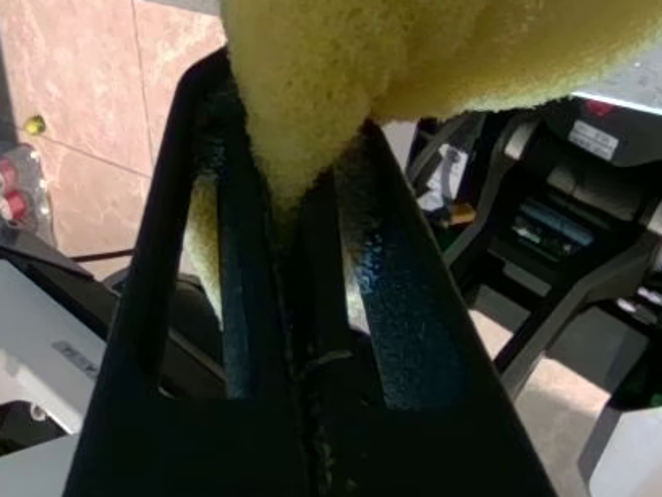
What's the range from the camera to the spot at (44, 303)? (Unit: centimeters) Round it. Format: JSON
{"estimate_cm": 52}
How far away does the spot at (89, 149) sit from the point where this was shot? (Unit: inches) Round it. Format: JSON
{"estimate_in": 77}
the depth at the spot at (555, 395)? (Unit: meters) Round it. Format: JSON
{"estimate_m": 1.27}
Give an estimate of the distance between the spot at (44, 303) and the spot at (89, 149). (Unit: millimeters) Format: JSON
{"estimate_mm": 1482}
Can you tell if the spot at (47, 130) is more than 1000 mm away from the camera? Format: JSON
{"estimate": true}
